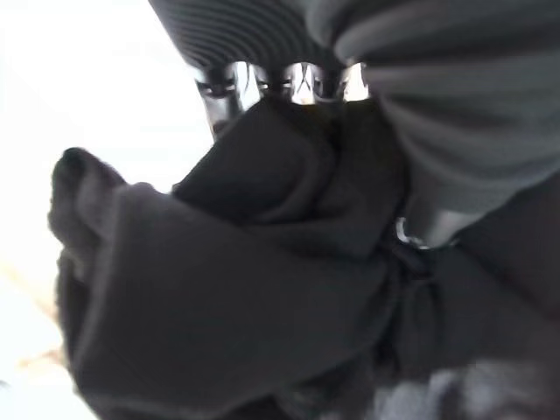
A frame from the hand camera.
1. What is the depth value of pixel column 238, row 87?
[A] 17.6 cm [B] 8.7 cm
[B]
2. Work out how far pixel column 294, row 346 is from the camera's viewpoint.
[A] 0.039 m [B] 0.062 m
[B]
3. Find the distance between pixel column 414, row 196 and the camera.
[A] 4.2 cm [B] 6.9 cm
[B]
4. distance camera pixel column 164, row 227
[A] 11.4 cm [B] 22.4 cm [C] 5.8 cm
[C]
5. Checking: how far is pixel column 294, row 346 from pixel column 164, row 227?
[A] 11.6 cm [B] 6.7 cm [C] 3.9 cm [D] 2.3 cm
[C]
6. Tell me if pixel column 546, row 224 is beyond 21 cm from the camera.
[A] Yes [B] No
[B]
